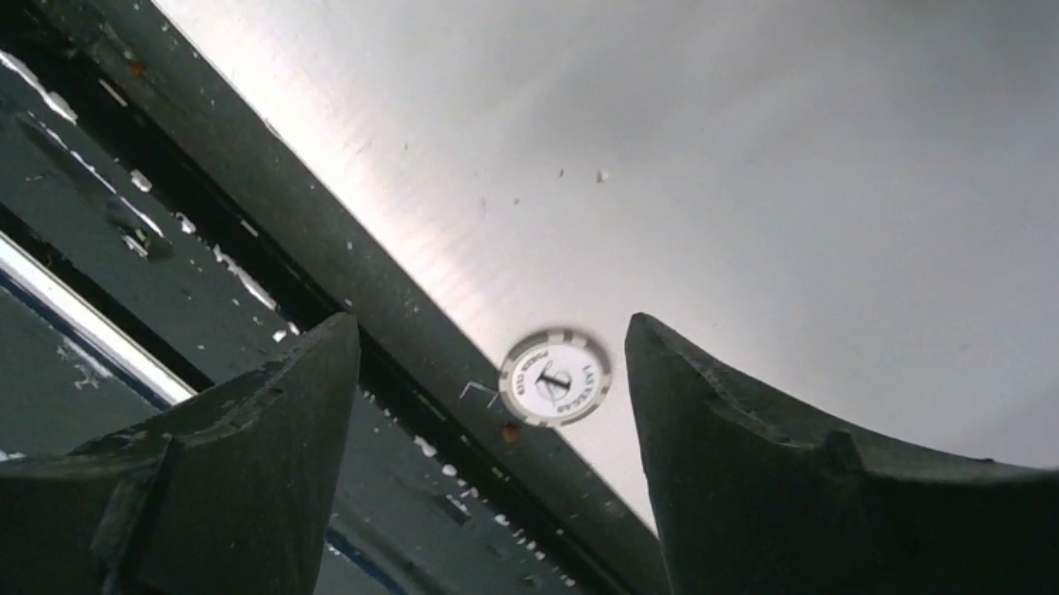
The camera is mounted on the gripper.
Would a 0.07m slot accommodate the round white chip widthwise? yes
